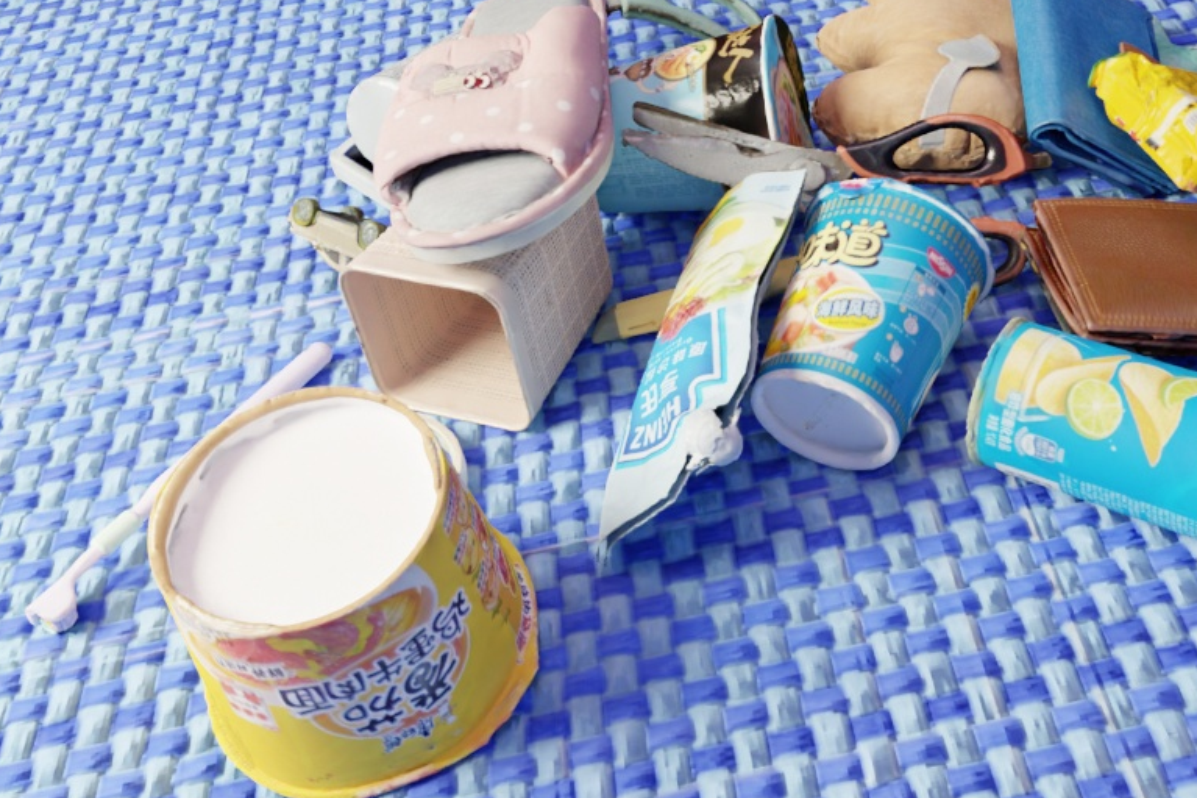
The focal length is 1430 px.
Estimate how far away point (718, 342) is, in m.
0.638
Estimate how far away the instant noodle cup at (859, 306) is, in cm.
66.5
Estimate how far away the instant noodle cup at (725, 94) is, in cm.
79.3
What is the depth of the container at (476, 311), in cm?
71.9
